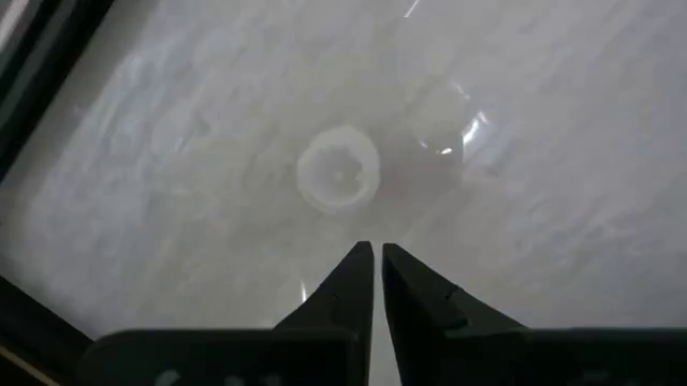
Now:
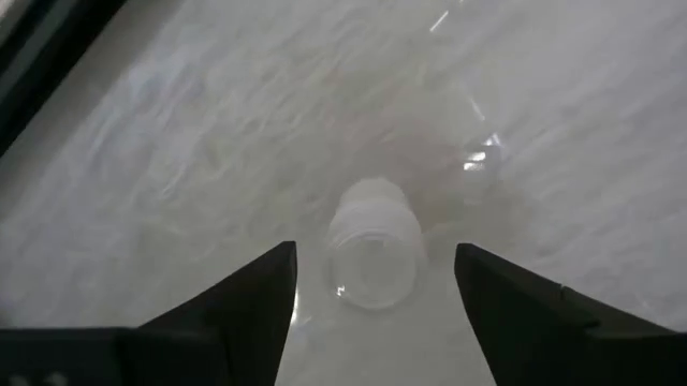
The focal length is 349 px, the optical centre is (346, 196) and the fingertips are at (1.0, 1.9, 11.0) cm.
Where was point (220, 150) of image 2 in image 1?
[209, 118]
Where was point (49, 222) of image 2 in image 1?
[67, 205]
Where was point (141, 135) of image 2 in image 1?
[141, 113]
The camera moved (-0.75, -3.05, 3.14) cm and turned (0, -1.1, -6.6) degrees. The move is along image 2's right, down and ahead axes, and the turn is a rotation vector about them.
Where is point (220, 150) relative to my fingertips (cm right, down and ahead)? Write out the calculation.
In image 1: (209, 118)
Lens distortion: small
Without the rotation = (209, 118) rotated by (0, 1.1, 6.6) degrees = (226, 104)
Parallax in y = 104 - 150 = -46 px
Pixels from centre = 104 - 196 = -92 px
Depth = (focal length * move down - pixels from centre * move ahead) / parallax = (349 * (-3.05) - (-92) * 3.14) / (-46) = (-1064.45 - (-288.88)) / (-46) = -775.57 / (-46) = 16.9 cm
Right of the camera = (x - centre x) * depth / focal length = (220 - 346) * 16.9 / 349 = -6.1 cm
Down from the camera = (y - centre y) * depth / focal length = (150 - 196) * 16.9 / 349 = -2.2 cm
Offset = (right, down, depth) - fingertips = (-6.1, -2.2, 16.9) - (1.0, 1.9, 11.0) = (-7.1, -4.1, 5.9) cm
Would the fingertips close on that exact spot? no
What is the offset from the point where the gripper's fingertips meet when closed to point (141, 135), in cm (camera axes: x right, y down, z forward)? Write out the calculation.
In image 1: (141, 113)
Lens distortion: small
Without the rotation = (141, 113) rotated by (0, 1.1, 6.6) degrees = (161, 92)
Parallax in y = 92 - 135 = -43 px
Pixels from centre = 92 - 196 = -104 px
Depth = (focal length * move down - pixels from centre * move ahead) / parallax = (349 * (-3.05) - (-104) * 3.14) / (-43) = (-1064.45 - (-326.56)) / (-43) = -737.89 / (-43) = 17.2 cm
Right of the camera = (x - centre x) * depth / focal length = (141 - 346) * 17.2 / 349 = -10.1 cm
Down from the camera = (y - centre y) * depth / focal length = (135 - 196) * 17.2 / 349 = -3.0 cm
Offset = (right, down, depth) - fingertips = (-10.1, -3.0, 17.2) - (1.0, 1.9, 11.0) = (-11.1, -4.9, 6.2) cm
Would the fingertips close on that exact spot? no
